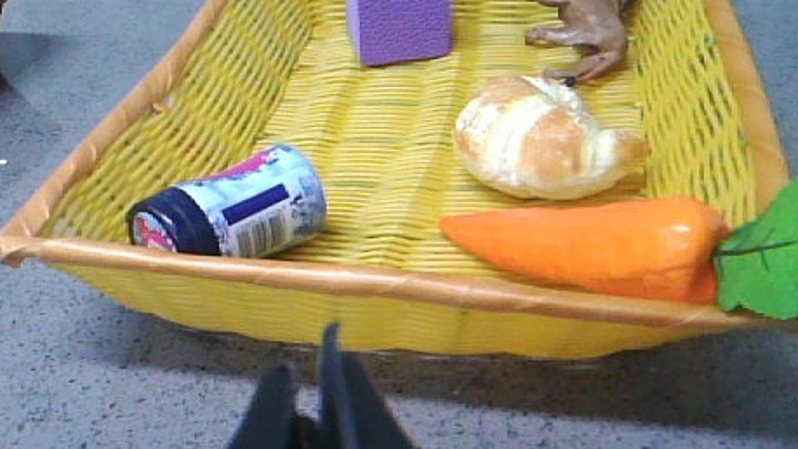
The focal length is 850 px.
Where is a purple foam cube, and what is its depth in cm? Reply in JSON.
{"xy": [395, 0], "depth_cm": 53.8}
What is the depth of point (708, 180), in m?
0.369
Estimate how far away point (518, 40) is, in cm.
57.7
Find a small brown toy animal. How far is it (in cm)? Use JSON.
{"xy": [585, 18], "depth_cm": 52.8}
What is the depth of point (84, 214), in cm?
37.3
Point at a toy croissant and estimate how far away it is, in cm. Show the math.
Pixel: (546, 136)
Endpoints: (473, 99), (605, 189)
Apparent size = √((605 - 473)² + (189 - 99)²) = 160 px
Physical size ≈ 7.6 cm
Depth = focal length × physical size / apparent size = 850 × 7.6 / 160 = 40.4 cm
